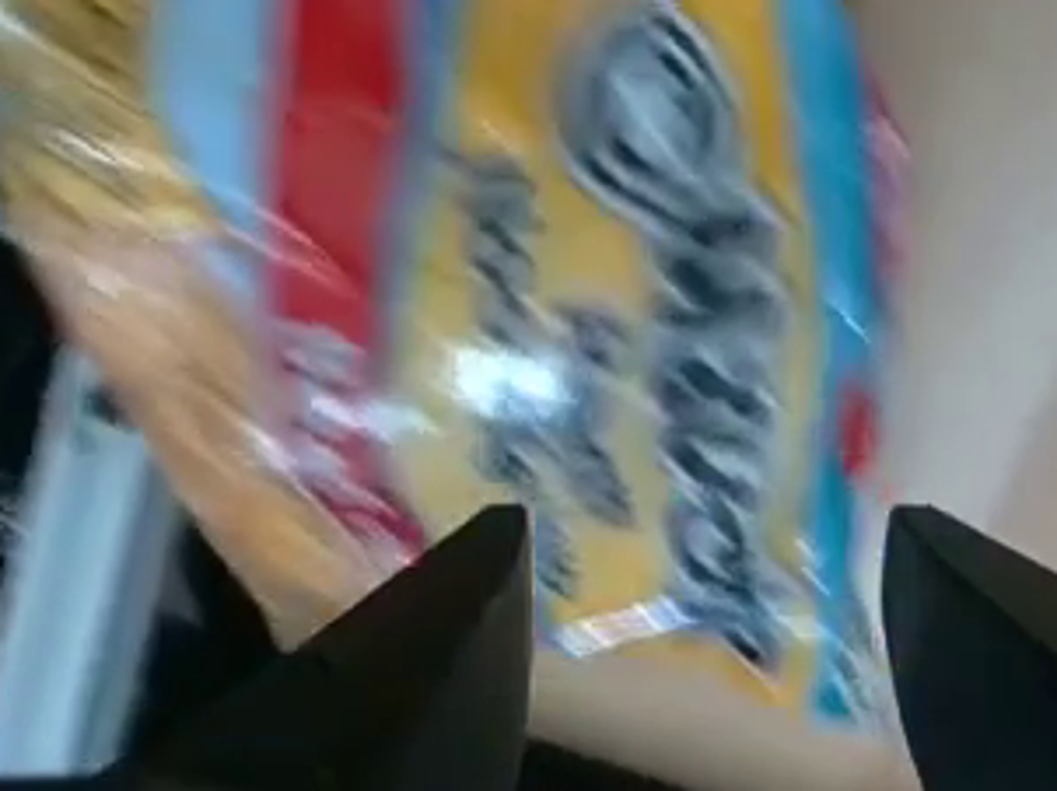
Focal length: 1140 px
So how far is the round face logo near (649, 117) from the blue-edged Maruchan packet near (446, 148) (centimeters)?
Straight line: 2.1 cm.
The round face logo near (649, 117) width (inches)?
About 0.7 in, judging by the image.
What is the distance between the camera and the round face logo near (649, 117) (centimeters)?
That's 10.2 cm.
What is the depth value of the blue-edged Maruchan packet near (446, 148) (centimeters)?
Close to 11.0 cm.
